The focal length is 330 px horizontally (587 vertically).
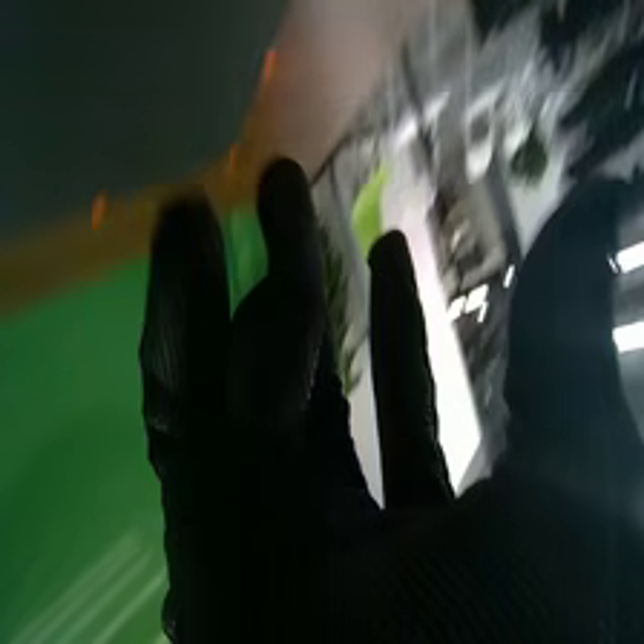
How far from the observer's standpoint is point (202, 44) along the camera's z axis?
0.267 m

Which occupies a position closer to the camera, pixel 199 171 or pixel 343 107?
pixel 199 171

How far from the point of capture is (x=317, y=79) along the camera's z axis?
40.7 cm

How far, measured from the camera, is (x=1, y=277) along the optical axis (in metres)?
0.325

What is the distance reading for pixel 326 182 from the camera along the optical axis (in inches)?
115.21

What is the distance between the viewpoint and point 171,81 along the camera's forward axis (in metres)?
0.275

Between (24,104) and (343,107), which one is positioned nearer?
(24,104)

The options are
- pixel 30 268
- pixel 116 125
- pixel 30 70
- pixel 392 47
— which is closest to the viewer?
pixel 30 70

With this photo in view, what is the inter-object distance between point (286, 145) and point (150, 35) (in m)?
0.262

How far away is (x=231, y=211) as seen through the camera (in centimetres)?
54.3

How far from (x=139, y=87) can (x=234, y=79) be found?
0.089m

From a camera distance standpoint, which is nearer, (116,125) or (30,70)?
(30,70)

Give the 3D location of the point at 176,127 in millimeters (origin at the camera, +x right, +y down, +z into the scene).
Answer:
(-146, -107, 319)

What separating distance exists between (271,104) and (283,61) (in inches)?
1.94

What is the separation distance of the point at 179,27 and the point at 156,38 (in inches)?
0.68

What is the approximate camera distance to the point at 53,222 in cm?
31.1

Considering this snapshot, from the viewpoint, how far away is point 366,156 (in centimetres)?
275.2

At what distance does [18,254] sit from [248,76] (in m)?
0.246

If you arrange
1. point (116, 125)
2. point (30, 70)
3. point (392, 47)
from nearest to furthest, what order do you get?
point (30, 70)
point (116, 125)
point (392, 47)

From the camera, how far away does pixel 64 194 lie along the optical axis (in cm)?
29.4

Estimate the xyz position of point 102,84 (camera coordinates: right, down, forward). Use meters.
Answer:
(-0.166, -0.098, 0.239)

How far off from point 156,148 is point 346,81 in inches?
10.05

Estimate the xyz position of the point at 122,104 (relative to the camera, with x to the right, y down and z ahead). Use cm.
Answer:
(-16.6, -9.9, 26.3)
